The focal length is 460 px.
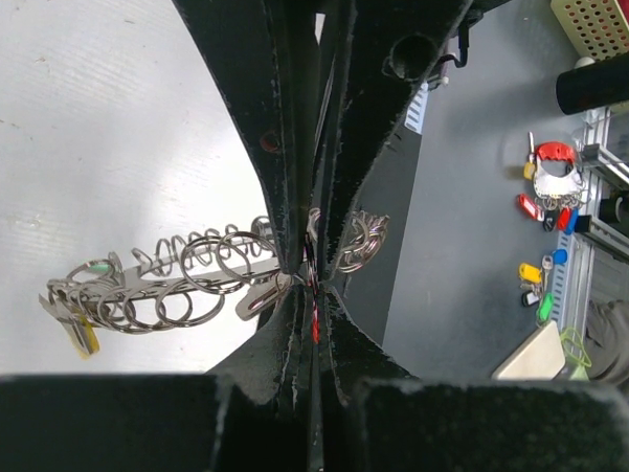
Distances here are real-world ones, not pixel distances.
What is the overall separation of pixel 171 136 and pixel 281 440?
35.7 centimetres

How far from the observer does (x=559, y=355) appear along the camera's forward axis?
684 mm

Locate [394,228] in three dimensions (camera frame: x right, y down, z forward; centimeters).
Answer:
(8.9, -0.8, 50.7)

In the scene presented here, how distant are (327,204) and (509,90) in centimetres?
62.4

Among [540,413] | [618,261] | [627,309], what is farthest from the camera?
[627,309]

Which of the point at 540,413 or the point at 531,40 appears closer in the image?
the point at 540,413

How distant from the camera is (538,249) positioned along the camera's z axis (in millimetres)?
676

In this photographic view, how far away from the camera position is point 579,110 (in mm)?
719

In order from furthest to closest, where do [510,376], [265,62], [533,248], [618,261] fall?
[618,261], [533,248], [510,376], [265,62]

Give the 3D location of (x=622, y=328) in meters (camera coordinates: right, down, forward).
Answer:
(0.610, 0.183, 0.883)

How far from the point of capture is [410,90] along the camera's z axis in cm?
8.8

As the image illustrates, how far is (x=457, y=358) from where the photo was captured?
566mm

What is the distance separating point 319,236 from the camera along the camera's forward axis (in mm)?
130

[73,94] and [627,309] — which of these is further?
[627,309]

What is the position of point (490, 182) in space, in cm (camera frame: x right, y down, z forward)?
(23.9, -7.2, 61.3)

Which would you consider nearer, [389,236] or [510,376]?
[389,236]

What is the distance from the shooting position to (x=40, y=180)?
0.321 meters

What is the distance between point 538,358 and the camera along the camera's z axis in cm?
65.0

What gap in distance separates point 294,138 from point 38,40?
311 millimetres

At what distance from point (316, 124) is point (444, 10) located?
1.65 inches

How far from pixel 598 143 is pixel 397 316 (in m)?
0.513

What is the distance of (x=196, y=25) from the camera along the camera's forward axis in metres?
0.085

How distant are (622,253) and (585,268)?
0.375ft
